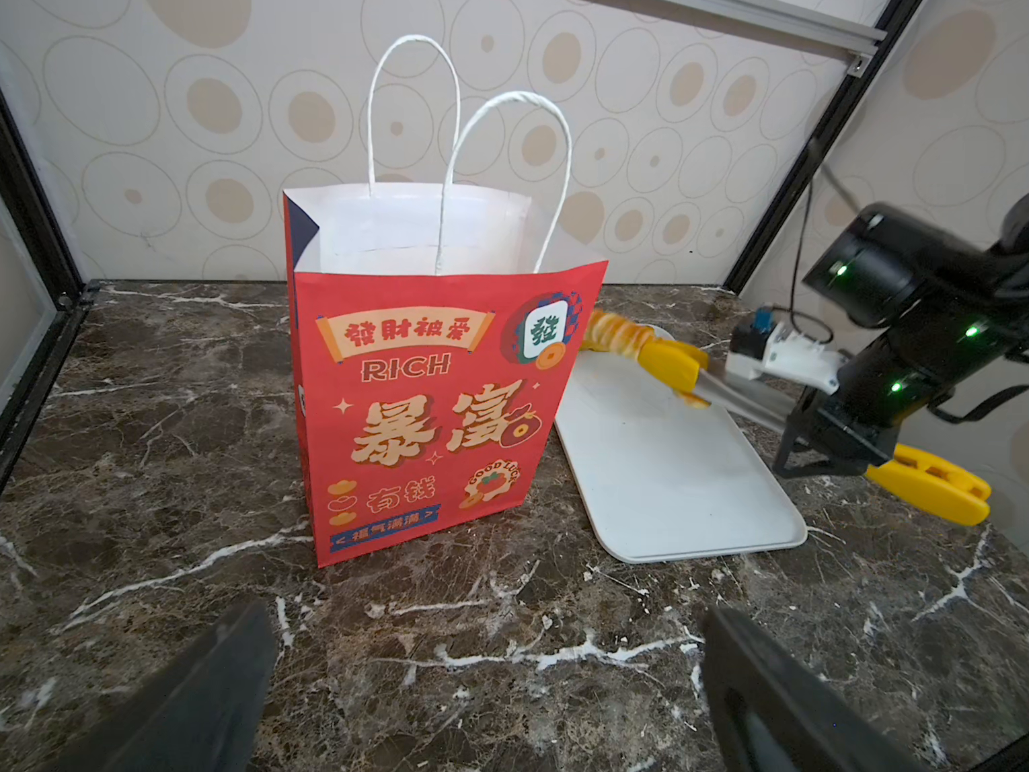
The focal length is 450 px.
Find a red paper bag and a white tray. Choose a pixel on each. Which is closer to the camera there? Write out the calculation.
Red paper bag: pixel (443, 295), depth ≈ 26.7 cm
White tray: pixel (680, 494), depth ≈ 53.1 cm
Depths: 26.7 < 53.1
Closer: red paper bag
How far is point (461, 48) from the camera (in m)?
0.59
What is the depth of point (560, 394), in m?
0.39
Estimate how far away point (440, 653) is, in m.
0.37
